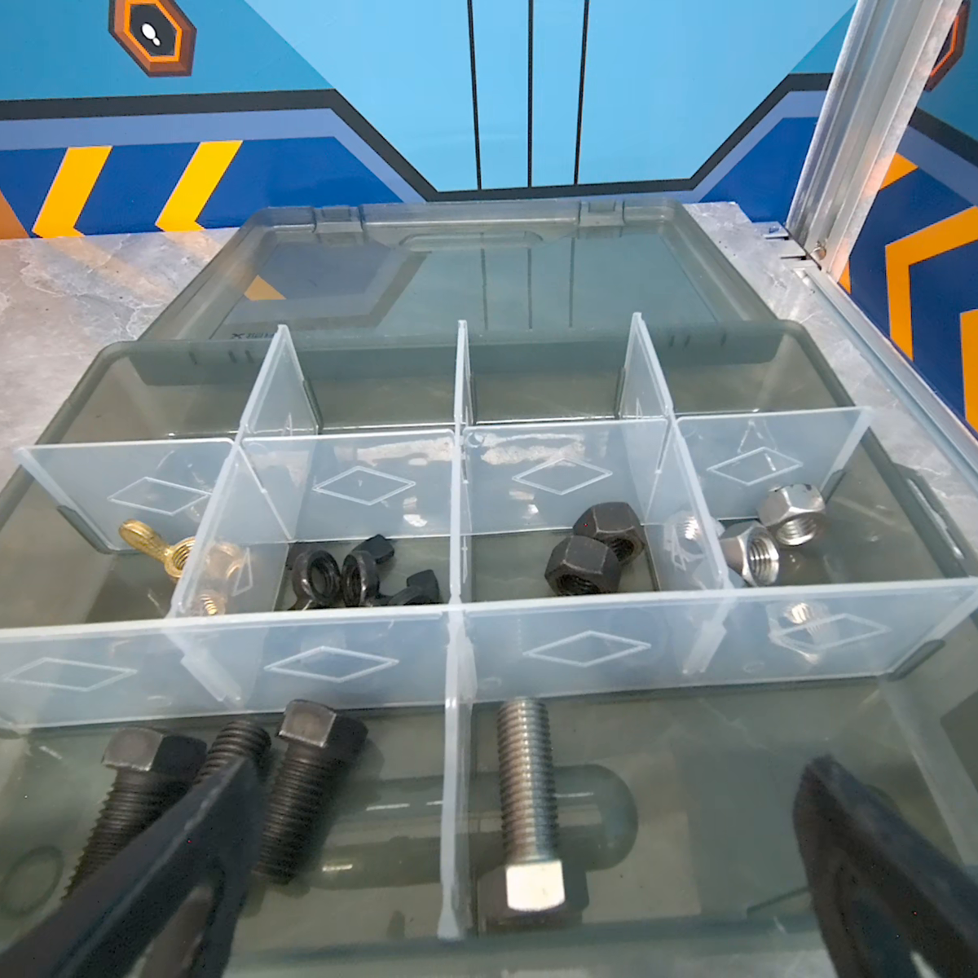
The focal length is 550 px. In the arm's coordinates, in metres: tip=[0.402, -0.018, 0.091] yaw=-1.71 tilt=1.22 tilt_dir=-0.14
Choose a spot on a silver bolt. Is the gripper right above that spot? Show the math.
Silver bolt: at (526, 798)
Spot straight below the gripper: (531, 862)
Gap right in the picture ~ -0.002 m
Gap up in the picture ~ 0.015 m
Picture right, in the arm's axes = (cos(yaw), sin(yaw)) = (cos(-1.71), sin(-1.71)) = (-0.139, -0.990)
Picture up, in the arm's axes = (-sin(yaw), cos(yaw)) = (0.990, -0.139)
Move = gap right * picture right + gap up * picture up = -0.002 * (-0.139, -0.990) + 0.015 * (0.990, -0.139) = (0.015, 0.000) m
Goal = tip + move = (0.402, -0.018) + (0.015, 0.000) = (0.417, -0.018) m
Distance to move = sqrt(0.015**2 + 0.000**2) = 0.015 m
Lined up (within 0.02 m)? 0.015 < 0.02, so yes
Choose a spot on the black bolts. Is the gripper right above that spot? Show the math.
Black bolts: at (306, 789)
Spot straight below the gripper: (531, 862)
Gap right in the picture ~ -0.063 m
Gap up in the picture ~ 0.017 m
Picture right, in the arm's axes = (cos(yaw), sin(yaw)) = (cos(-1.71), sin(-1.71)) = (-0.139, -0.990)
Picture up, in the arm's axes = (-sin(yaw), cos(yaw)) = (0.990, -0.139)
Move = gap right * picture right + gap up * picture up = -0.063 * (-0.139, -0.990) + 0.017 * (0.990, -0.139) = (0.026, 0.060) m
Goal = tip + move = (0.402, -0.018) + (0.026, 0.060) = (0.428, 0.042) m
Distance to move = sqrt(0.026**2 + 0.060**2) = 0.065 m
Lined up (within 0.02 m)? 0.065 >= 0.02, so no
